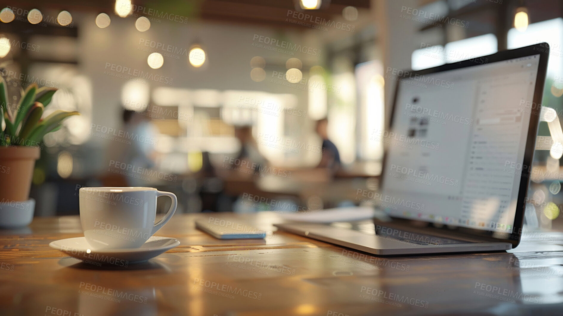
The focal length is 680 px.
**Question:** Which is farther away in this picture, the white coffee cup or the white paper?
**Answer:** the white paper

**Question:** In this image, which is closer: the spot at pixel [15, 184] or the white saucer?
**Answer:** the white saucer

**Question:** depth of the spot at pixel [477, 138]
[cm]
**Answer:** approx. 87.8 centimeters

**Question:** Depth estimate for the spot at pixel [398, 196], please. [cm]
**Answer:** approx. 100.7 centimeters

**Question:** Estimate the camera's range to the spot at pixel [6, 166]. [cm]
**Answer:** approx. 94.0 centimeters

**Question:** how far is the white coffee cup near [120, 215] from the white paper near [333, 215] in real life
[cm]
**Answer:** approx. 43.6 centimeters

